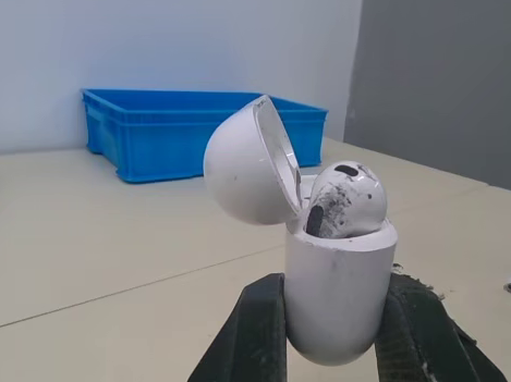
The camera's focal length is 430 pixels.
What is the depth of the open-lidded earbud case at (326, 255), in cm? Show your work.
Physical span ≈ 5.0 cm
Edge pixels: (245, 105), (373, 342)
Span in the image = √((373 − 245)² + (342 − 105)²) = 269 px
Distance = focal length × physical span / span in the image = 430 × 5.0 / 269 = 8.0 cm
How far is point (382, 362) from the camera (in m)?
0.082
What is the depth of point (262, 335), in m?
0.069
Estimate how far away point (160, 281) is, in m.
0.300
